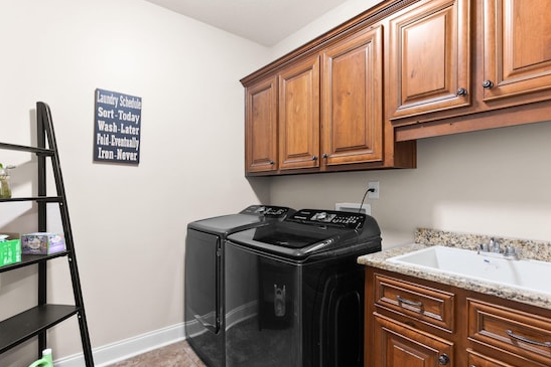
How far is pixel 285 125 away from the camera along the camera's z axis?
88.7 inches

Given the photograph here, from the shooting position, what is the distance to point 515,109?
120 cm

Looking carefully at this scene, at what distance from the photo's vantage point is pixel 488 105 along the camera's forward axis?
49.1 inches

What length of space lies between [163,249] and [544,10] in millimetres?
2493

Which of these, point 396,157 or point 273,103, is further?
point 273,103

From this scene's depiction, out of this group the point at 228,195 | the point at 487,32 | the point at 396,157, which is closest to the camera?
the point at 487,32

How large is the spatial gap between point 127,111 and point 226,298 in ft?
4.86

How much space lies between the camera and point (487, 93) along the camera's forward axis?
124 cm

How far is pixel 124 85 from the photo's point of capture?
211cm

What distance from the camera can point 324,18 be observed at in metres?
2.42

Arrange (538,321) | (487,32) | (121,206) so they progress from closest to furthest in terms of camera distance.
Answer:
(538,321) < (487,32) < (121,206)

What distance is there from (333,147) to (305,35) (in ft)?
4.20

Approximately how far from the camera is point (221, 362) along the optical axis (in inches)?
72.5

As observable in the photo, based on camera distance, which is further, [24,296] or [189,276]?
[189,276]

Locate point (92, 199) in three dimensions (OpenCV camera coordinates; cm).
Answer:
(-125, 11, 197)

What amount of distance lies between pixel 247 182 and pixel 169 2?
1.55m

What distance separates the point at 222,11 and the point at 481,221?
231 centimetres

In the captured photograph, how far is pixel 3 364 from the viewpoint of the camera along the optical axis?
5.36ft

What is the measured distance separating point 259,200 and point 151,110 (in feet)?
4.08

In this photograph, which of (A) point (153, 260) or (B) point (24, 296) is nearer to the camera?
(B) point (24, 296)

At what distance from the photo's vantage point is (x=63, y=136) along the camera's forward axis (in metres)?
1.87

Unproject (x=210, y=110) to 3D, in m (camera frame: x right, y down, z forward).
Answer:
(-0.57, -0.63, 2.52)

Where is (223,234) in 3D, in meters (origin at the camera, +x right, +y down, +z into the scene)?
(-0.34, 0.33, 1.87)
